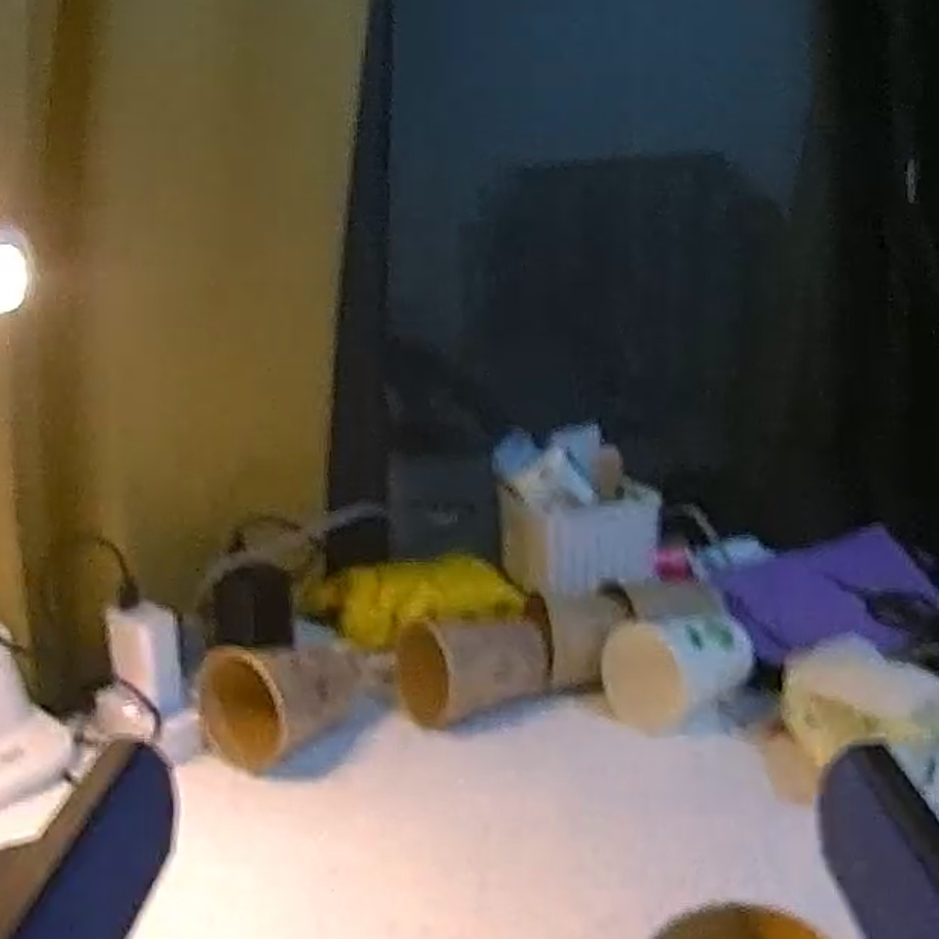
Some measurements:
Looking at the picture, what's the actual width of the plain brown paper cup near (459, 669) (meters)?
0.06
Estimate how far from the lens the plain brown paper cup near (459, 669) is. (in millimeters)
566
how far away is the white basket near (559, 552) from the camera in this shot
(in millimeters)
665
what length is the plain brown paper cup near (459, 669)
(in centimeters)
10
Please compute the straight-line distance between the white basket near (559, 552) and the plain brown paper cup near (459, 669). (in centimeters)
14
